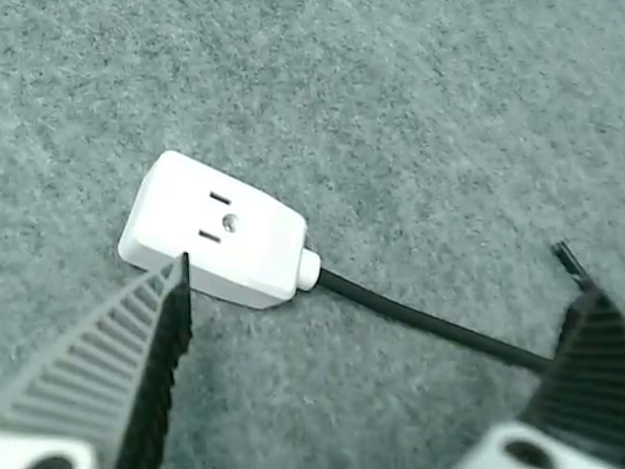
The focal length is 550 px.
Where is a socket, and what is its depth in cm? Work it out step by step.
Location: (217, 228)
Edges: (135, 201), (317, 273)
Size in the image = √((317 - 135)² + (273 - 201)²) = 196 px
Actual size ≈ 5.7 cm
Distance from the camera = focal length × actual size / size in the image = 550 × 5.7 / 196 = 16.0 cm
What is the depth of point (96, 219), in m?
0.158
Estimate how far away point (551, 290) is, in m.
0.200
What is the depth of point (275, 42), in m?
0.211
